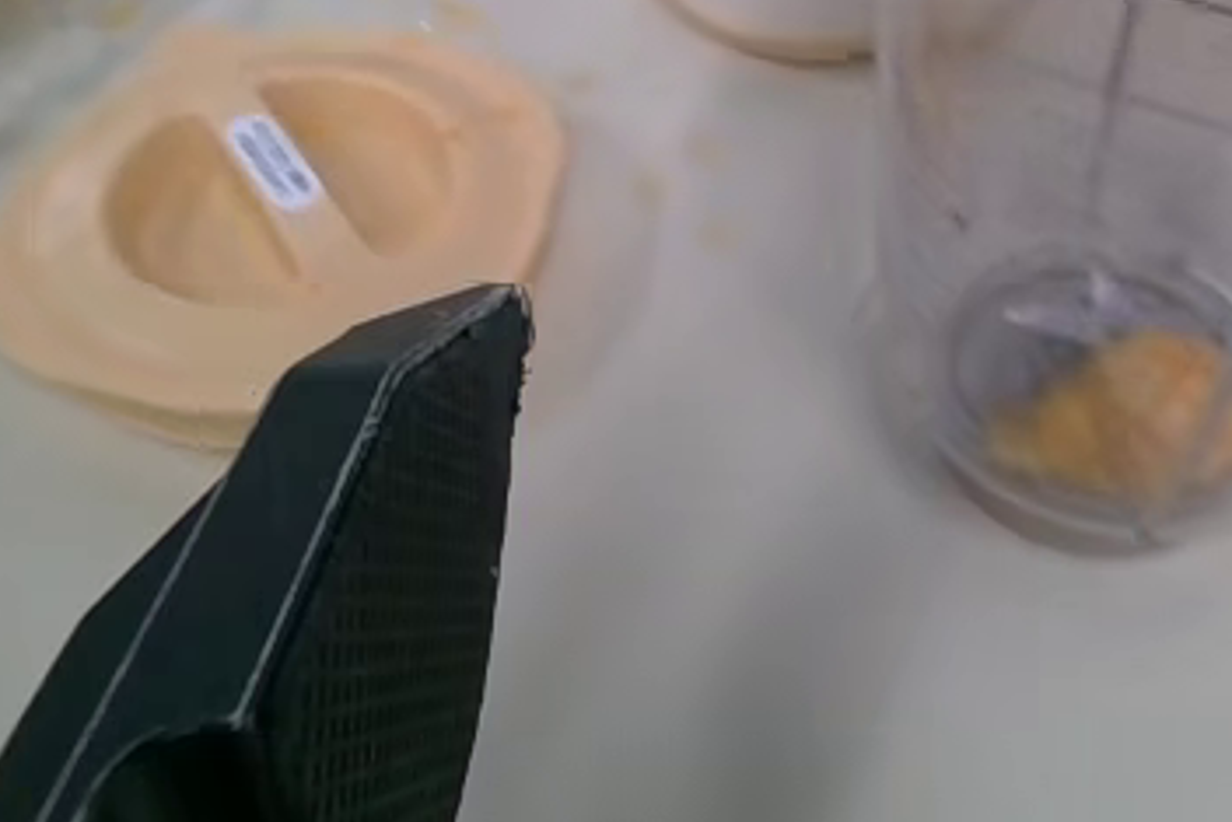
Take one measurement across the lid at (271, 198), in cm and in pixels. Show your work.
Physical size ≈ 13.9 cm
Edges: (4, 352), (502, 67)
Apparent size = √((502 − 4)² + (352 − 67)²) = 574 px
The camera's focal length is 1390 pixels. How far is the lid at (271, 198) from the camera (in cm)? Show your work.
Depth = focal length × physical size ÷ apparent size = 1390 × 13.9 ÷ 574 = 33.7 cm
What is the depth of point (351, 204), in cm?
33.9
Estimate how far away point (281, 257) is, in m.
0.323
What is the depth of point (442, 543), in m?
0.078
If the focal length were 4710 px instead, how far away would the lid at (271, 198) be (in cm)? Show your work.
Depth = focal length × physical size ÷ apparent size = 4710 × 13.9 ÷ 574 = 114.1 cm
